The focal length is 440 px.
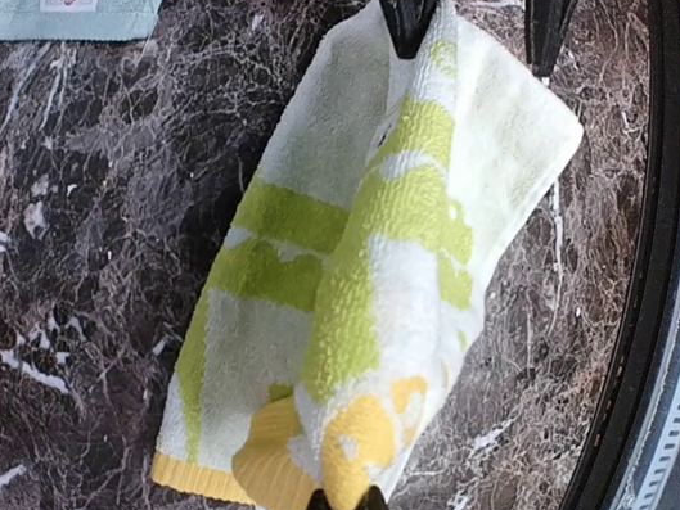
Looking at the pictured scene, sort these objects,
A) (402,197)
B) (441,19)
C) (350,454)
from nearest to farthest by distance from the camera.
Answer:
(350,454) < (402,197) < (441,19)

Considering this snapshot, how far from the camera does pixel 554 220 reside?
22.5 centimetres

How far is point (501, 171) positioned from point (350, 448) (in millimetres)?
153

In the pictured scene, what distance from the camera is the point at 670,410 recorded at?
25.5 centimetres

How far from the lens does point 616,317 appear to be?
239 mm

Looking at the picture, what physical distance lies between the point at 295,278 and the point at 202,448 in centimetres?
8.4

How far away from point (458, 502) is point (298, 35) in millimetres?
260

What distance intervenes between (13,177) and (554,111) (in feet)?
0.831

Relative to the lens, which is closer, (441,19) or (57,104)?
(441,19)

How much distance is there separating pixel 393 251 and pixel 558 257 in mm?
168

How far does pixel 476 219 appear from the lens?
0.192 m

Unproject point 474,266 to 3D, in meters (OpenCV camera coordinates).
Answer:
(0.060, 0.005, 0.190)

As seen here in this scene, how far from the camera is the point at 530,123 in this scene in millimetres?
187

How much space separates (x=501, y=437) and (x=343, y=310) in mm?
181

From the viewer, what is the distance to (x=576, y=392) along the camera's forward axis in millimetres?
233

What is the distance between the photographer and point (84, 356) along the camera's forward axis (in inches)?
6.77

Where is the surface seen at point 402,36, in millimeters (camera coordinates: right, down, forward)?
(22, -78, 143)

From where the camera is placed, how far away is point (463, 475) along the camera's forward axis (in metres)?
0.216

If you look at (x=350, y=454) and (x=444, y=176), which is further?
(x=444, y=176)

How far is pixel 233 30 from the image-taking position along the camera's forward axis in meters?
0.184

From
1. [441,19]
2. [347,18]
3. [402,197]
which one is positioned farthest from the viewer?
[347,18]

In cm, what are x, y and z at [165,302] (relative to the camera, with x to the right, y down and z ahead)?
(-7.6, 2.0, 18.1)

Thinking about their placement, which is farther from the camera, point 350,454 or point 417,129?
point 417,129
